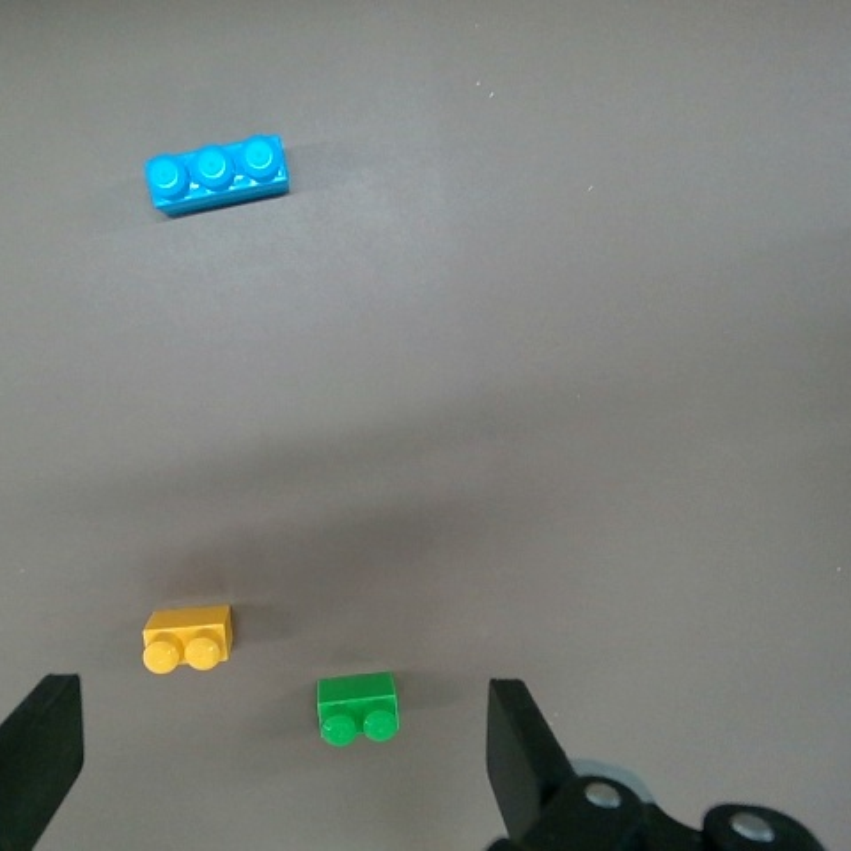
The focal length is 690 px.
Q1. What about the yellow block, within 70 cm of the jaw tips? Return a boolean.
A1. True

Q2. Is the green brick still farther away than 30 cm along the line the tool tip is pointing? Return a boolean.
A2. True

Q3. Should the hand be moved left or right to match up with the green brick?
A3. Right for the green brick.

